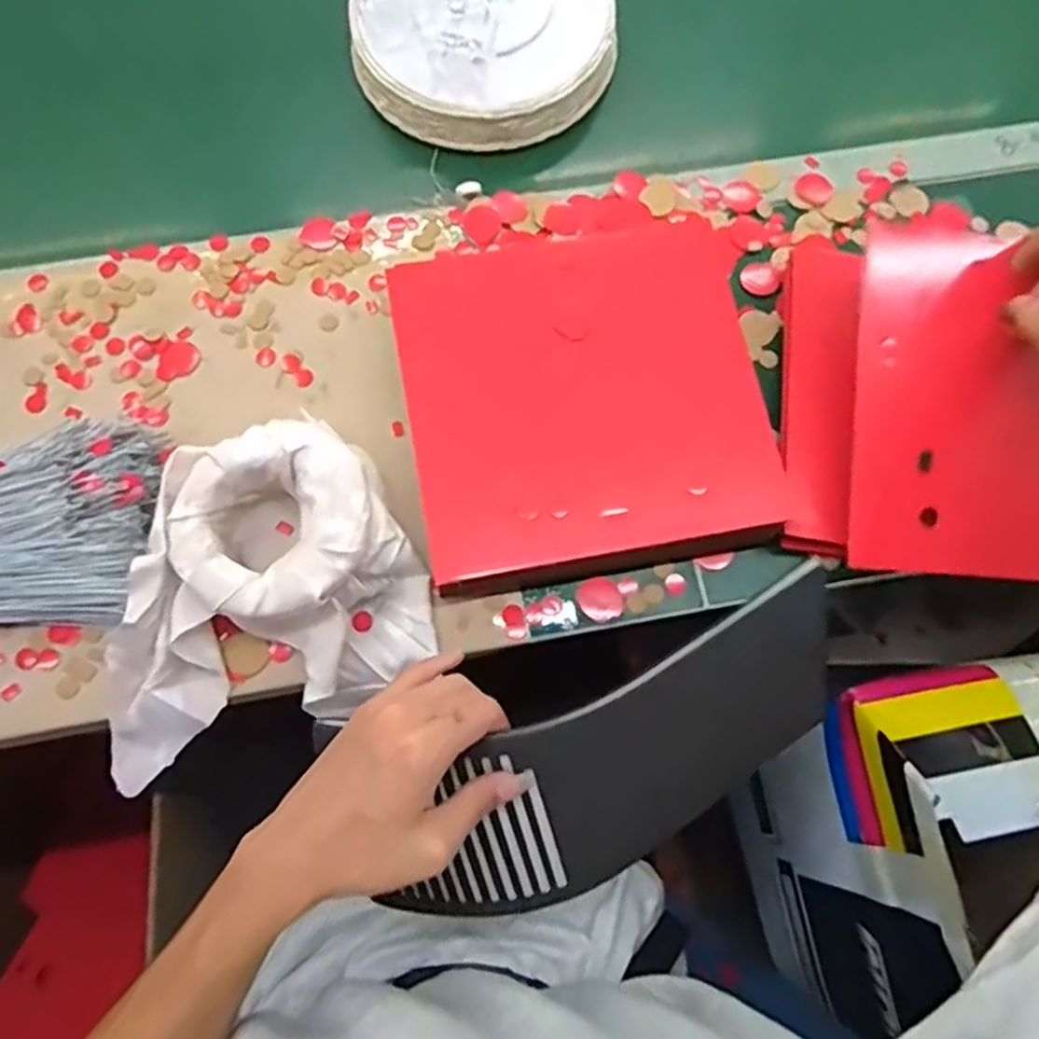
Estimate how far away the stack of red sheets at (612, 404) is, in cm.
49.8
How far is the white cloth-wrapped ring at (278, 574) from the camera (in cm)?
45.9
